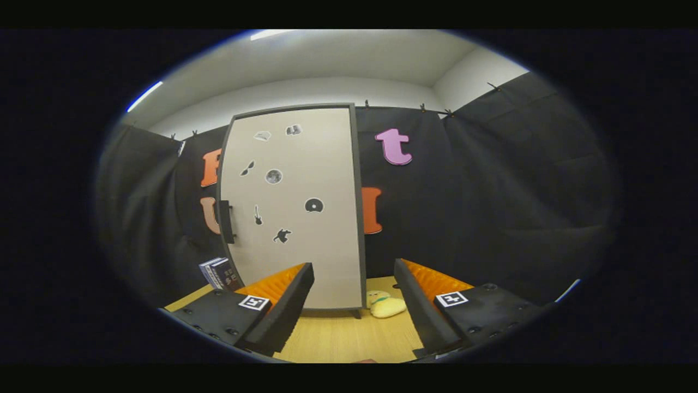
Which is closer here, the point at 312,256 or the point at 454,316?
the point at 454,316

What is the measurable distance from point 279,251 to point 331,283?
0.145 metres

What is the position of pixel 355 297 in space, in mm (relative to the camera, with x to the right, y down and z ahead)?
(6, 262, 383)

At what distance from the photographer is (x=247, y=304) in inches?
2.59

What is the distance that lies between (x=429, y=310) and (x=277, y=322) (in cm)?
7.7

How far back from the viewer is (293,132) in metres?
0.359

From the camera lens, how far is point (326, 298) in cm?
37.7

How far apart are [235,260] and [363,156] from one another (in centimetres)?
75.3

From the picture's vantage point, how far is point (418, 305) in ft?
0.271

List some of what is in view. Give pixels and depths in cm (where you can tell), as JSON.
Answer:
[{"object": "wooden table", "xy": [338, 338]}, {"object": "tall pale cabinet", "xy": [292, 207]}, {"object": "yellow plush toy", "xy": [386, 305]}, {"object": "dark box", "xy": [219, 273]}, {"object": "dark handle", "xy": [227, 221], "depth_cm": 33.0}]

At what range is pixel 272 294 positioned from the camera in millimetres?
88

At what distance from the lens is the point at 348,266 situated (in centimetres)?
37.5

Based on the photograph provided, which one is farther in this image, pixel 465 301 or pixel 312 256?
pixel 312 256

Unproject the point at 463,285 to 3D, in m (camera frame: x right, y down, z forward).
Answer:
(0.071, 0.061, 0.088)

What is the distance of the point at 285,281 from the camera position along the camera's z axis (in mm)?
108

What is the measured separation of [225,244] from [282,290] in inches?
14.30

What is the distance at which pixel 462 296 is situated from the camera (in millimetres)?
71
